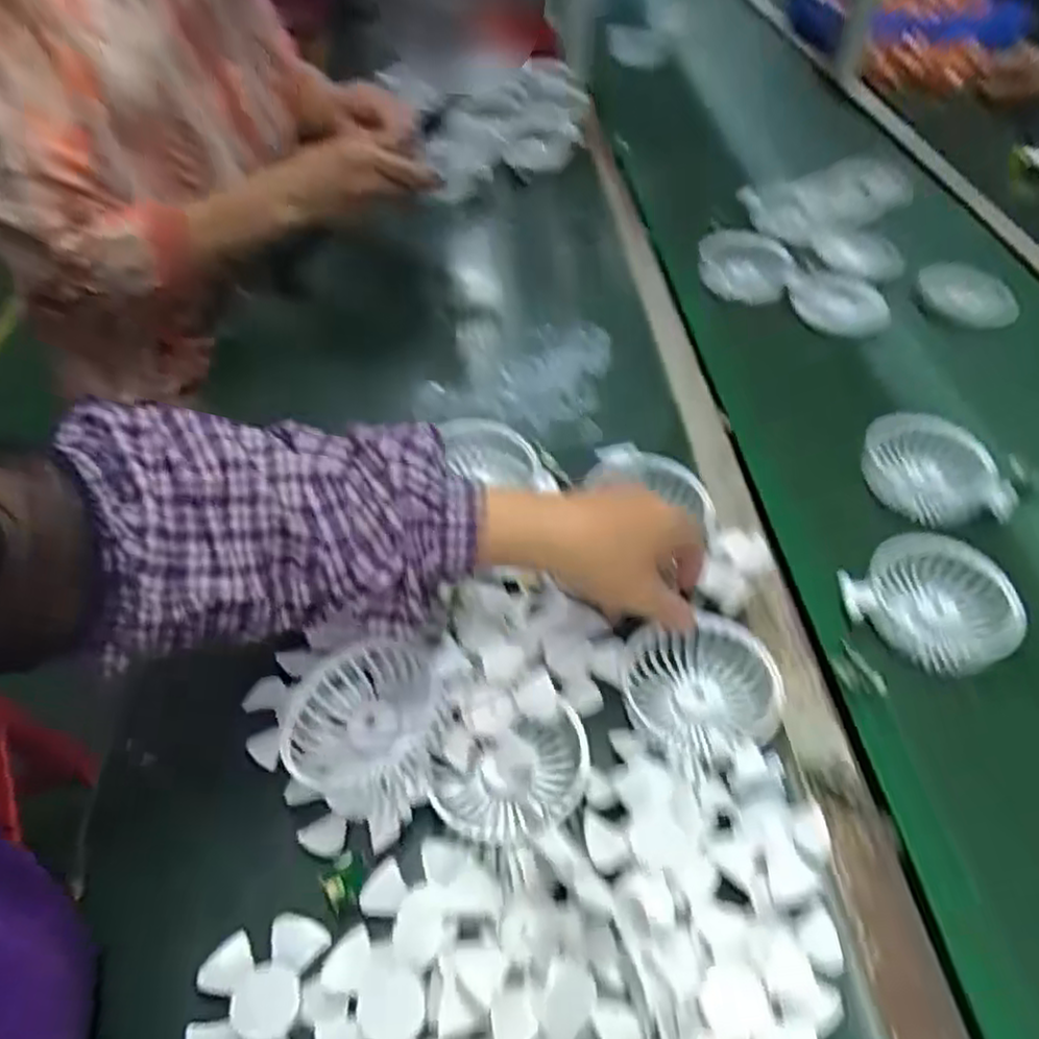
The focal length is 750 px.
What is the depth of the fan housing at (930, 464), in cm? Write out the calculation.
Edges: (863, 439), (1015, 509)
True size ≈ 13.3 cm
Apparent size = √((1015 − 863)² + (509 − 439)²) = 167 px
Distance = focal length × true size ÷ apparent size = 750 × 13.3 ÷ 167 = 59.7 cm
